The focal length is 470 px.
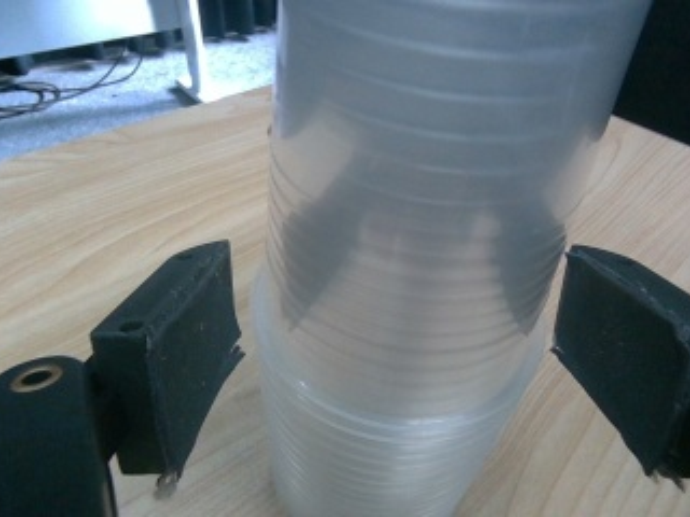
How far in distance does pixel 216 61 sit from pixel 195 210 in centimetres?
193.2

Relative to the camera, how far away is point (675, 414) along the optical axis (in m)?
0.070

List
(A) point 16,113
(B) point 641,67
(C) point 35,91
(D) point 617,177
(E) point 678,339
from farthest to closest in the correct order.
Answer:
1. (C) point 35,91
2. (A) point 16,113
3. (B) point 641,67
4. (D) point 617,177
5. (E) point 678,339

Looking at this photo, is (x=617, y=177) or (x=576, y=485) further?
(x=617, y=177)

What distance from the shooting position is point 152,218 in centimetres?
27.7

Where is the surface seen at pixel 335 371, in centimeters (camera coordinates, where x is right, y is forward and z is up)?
(-0.2, 8.2, -2.0)

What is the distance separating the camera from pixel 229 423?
0.187m

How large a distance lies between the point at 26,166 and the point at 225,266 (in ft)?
0.955

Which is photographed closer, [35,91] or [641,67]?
[641,67]

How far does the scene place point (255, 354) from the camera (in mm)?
212

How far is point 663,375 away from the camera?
0.237ft

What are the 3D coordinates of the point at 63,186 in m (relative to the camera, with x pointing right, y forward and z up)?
(-0.177, 0.296, 0.045)

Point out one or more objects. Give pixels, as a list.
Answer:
- cups [415, 268]

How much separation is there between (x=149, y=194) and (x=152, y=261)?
0.207 ft

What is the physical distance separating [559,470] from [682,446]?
0.408 feet

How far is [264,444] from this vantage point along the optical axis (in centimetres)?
18.1

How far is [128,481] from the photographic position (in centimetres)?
16.8

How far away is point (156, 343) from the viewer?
66 mm
